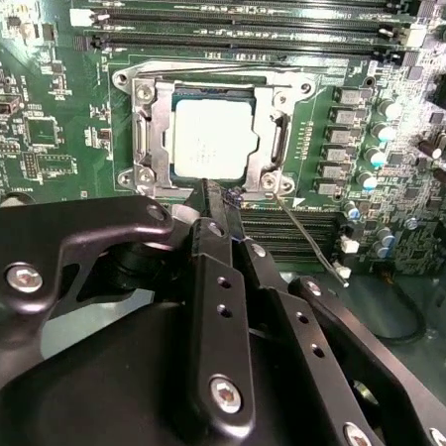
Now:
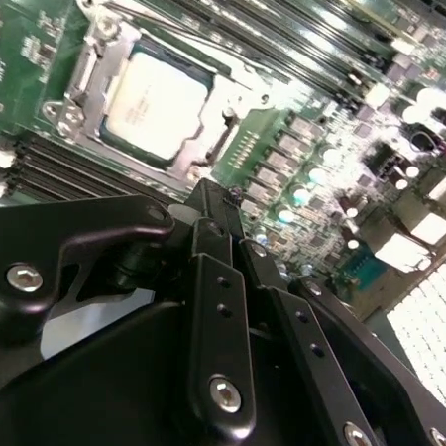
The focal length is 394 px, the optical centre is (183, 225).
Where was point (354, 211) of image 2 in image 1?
[437, 151]
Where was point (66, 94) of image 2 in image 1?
[134, 161]
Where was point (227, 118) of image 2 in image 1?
[277, 120]
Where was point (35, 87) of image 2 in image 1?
[106, 166]
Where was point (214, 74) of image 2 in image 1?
[252, 89]
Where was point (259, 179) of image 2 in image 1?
[330, 161]
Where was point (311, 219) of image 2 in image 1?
[396, 175]
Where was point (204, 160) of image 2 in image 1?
[271, 164]
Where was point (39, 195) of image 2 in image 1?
hidden
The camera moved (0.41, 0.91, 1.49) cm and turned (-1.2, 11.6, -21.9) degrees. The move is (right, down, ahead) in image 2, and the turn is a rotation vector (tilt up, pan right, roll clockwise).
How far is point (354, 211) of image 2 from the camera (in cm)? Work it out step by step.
In image 1: (437, 151)
Lens distortion: small
Without the rotation = (437, 151) rotated by (1.2, -11.6, 21.9) degrees = (347, 227)
Parallax in y = 227 − 211 = 16 px
Pixels from centre = 227 − 225 = 2 px
Depth = (focal length × move down − pixels from centre × move ahead) / parallax = (394 × 0.91 − 2 × 1.49) / 16 = (358.54 − 2.98) / 16 = 355.56 / 16 = 22.2 cm
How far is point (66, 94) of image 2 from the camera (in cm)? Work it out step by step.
In image 1: (134, 161)
Lens distortion: small
Without the rotation = (134, 161) rotated by (1.2, -11.6, 21.9) degrees = (82, 120)
Parallax in y = 120 − 94 = 26 px
Pixels from centre = 120 − 225 = -105 px
Depth = (focal length × move down − pixels from centre × move ahead) / parallax = (394 × 0.91 − (-105) × 1.49) / 26 = (358.54 − (-156.45)) / 26 = 514.99 / 26 = 19.8 cm
